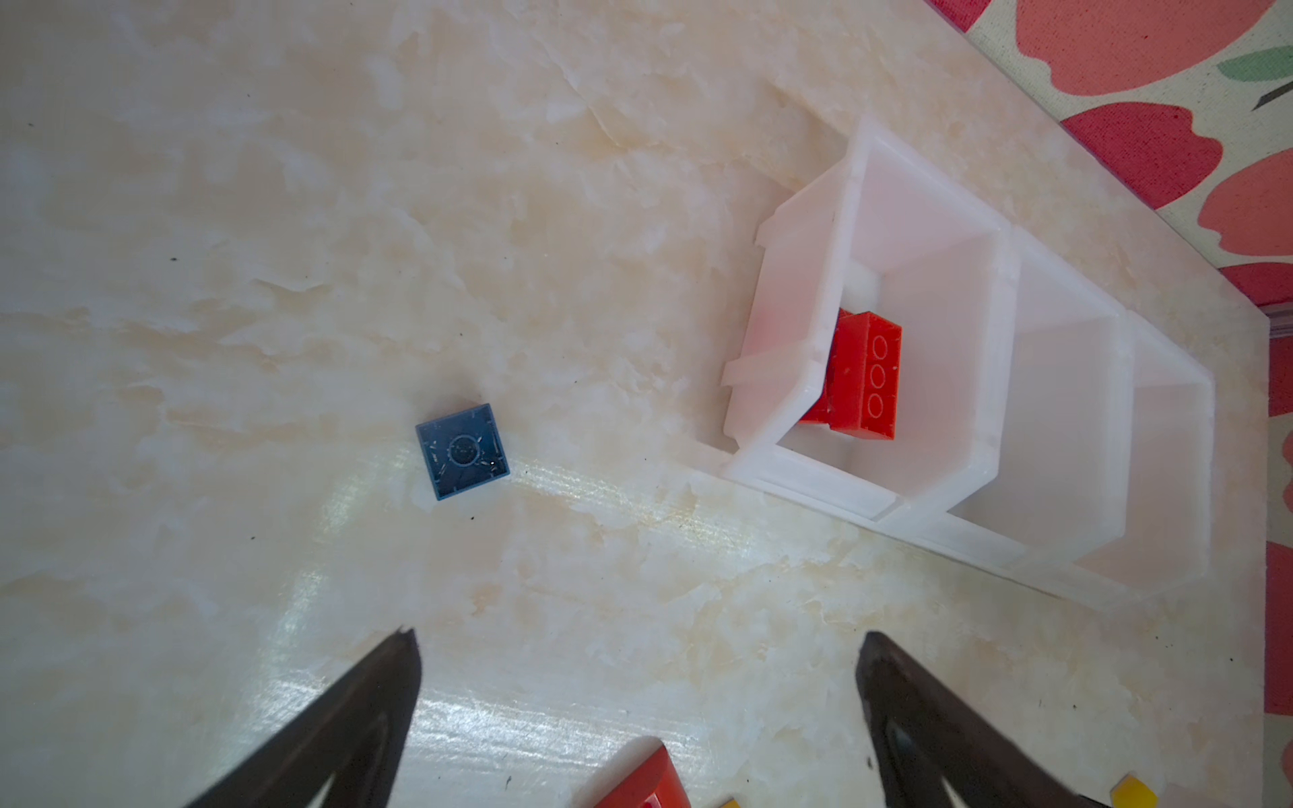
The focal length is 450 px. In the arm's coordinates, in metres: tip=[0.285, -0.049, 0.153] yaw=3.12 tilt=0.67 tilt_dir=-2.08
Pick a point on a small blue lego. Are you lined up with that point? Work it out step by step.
Small blue lego: pixel (460, 442)
Going straight down, the gripper lands at: (531, 538)
Gap right in the image ≈ -0.035 m
Gap up in the image ≈ 0.044 m
Image right, in the arm's axes = (cos(yaw), sin(yaw)) = (cos(3.12), sin(3.12)) = (-1.000, 0.022)
Image up, in the arm's axes = (-sin(yaw), cos(yaw)) = (-0.022, -1.000)
Move = gap right × image right + gap up × image up = -0.035 × (-1.000, 0.022) + 0.044 × (-0.022, -1.000) = (0.034, -0.045) m
New position = tip + move = (0.285, -0.049) + (0.034, -0.045) = (0.319, -0.094) m
Length of the move = √(0.034² + (-0.045)²) = 0.056 m
Lined up (within 0.02 m)? 0.056 ≥ 0.02, so no
